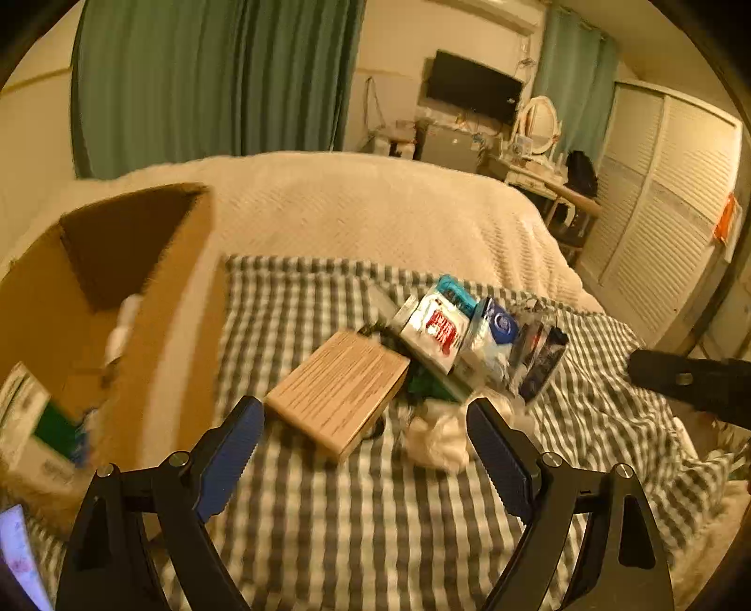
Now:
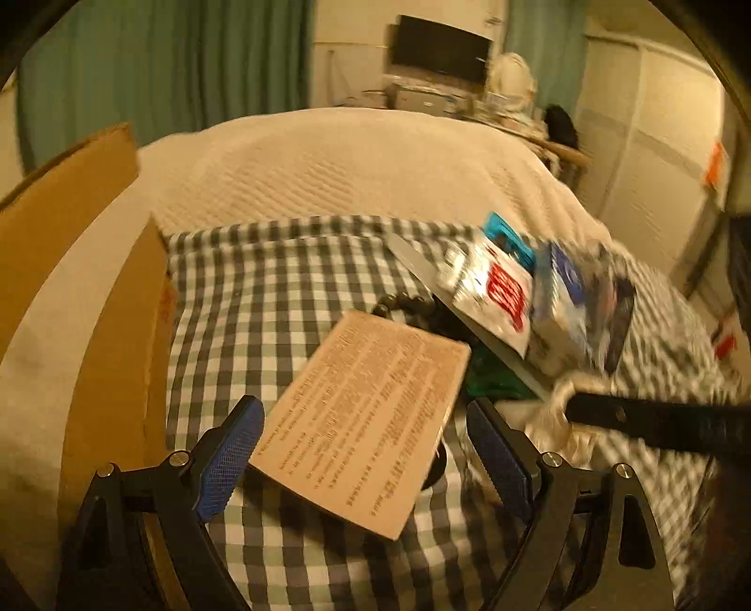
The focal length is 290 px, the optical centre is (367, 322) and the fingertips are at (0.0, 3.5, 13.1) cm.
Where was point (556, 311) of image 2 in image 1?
[475, 346]
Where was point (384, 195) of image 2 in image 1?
[386, 241]
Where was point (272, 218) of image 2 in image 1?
[300, 254]
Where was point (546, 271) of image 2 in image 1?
[478, 318]
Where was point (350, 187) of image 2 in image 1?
[362, 232]
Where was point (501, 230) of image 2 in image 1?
[450, 287]
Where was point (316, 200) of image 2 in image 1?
[333, 240]
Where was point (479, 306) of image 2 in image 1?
[418, 336]
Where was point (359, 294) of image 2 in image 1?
[352, 318]
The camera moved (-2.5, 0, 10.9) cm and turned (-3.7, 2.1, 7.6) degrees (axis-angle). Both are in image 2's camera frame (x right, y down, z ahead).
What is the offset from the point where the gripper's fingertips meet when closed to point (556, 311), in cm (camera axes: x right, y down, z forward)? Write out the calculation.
In image 1: (475, 346)
Lens distortion: too large to triangulate
Estimated depth ≈ 14.9 cm
Right of the camera ≈ 11.5 cm
Down from the camera ≈ -0.7 cm
From the fingertips = (right, down, depth) - fingertips = (11.5, -0.7, 14.9) - (0.0, 3.5, 13.1) = (11.5, -4.2, 1.8) cm
Is that point where the fingertips would close? no
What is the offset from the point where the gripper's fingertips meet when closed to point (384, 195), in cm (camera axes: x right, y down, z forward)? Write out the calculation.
In image 1: (386, 241)
Lens distortion: too large to triangulate
Estimated depth ≈ 31.0 cm
Right of the camera ≈ 2.0 cm
Down from the camera ≈ -14.5 cm
From the fingertips = (right, down, depth) - fingertips = (2.0, -14.5, 31.0) - (0.0, 3.5, 13.1) = (2.0, -18.0, 17.9) cm
Is that point where the fingertips would close? no
